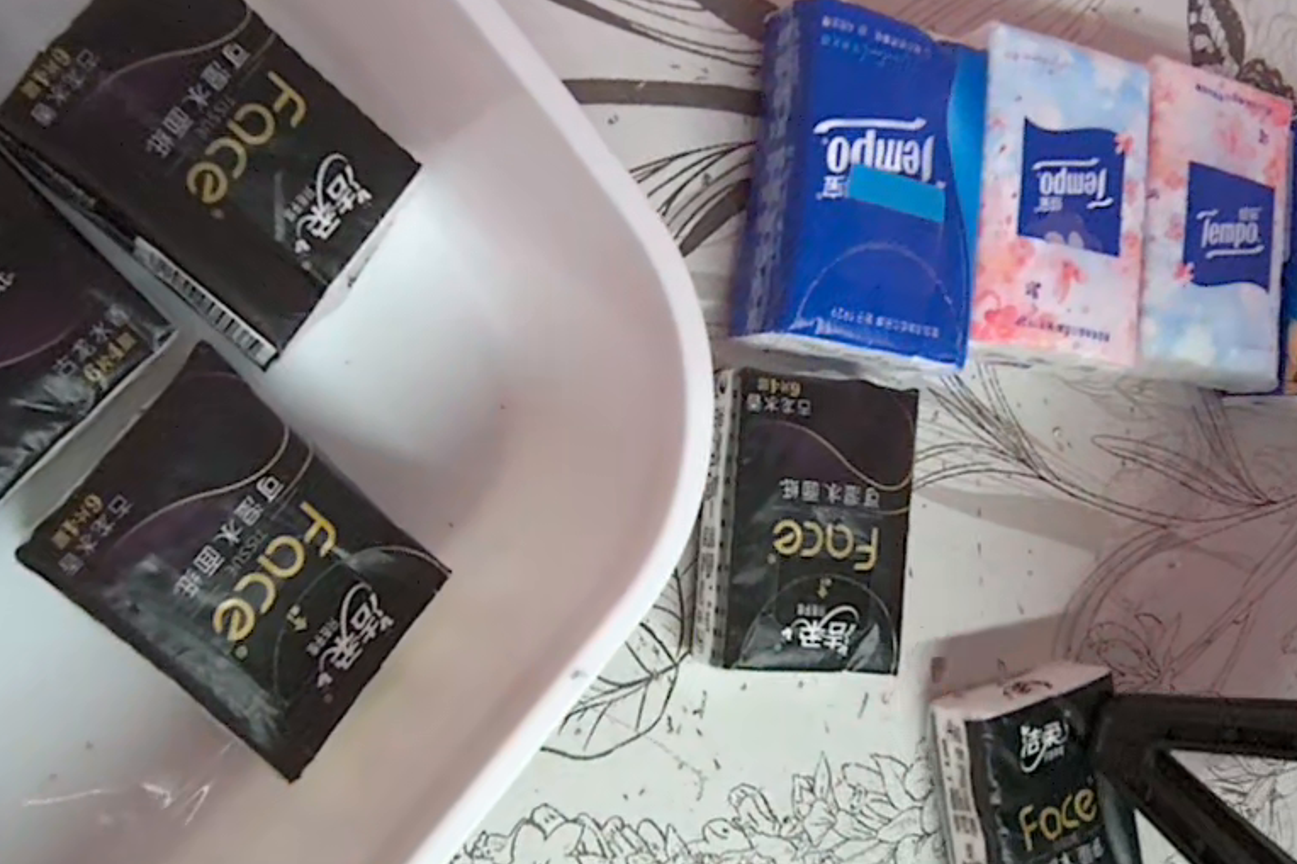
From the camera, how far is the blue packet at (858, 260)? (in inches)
The camera is 9.9in from the blue packet at (858, 260).
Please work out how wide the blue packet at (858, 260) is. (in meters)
Roughly 0.052m.
